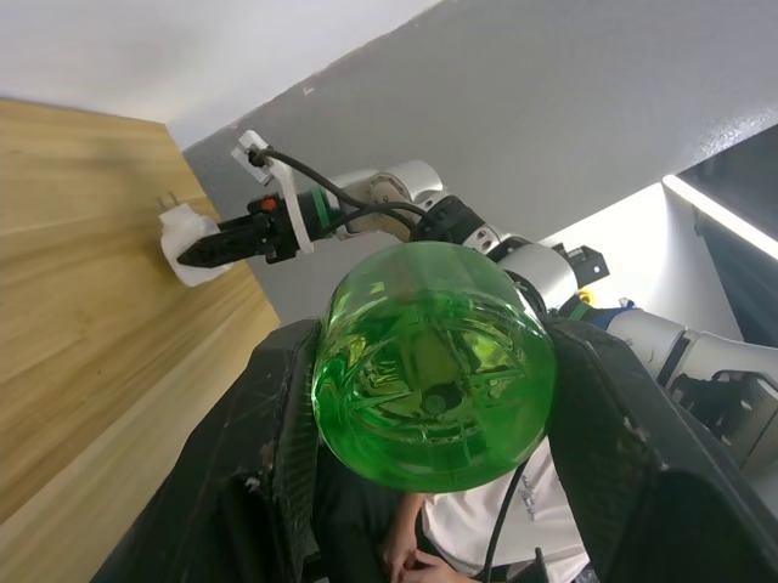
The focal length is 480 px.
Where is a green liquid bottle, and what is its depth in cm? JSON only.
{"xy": [435, 369], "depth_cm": 8.3}
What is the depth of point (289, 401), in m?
0.069
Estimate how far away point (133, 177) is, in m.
0.460
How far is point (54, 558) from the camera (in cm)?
23.9
